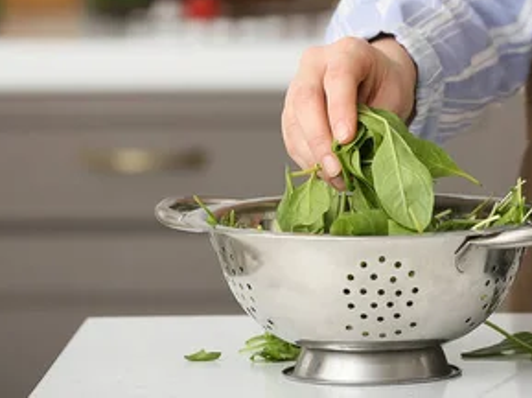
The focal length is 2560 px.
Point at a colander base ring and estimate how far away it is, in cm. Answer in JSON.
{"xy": [370, 367], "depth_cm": 148.9}
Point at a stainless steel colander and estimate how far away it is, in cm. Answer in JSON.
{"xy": [369, 284], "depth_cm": 144.1}
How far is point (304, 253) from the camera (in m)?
1.44
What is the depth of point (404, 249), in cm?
143.5
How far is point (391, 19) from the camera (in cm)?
171.2
